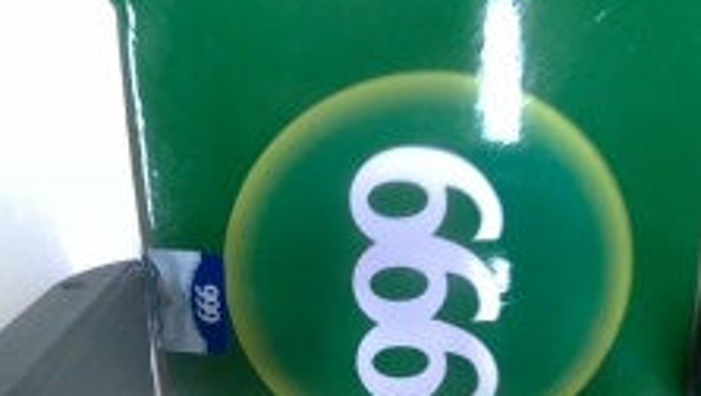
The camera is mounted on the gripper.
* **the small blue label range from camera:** 86mm
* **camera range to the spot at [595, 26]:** 75mm
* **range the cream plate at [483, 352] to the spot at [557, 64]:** not visible
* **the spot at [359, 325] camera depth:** 84mm
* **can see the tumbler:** nope
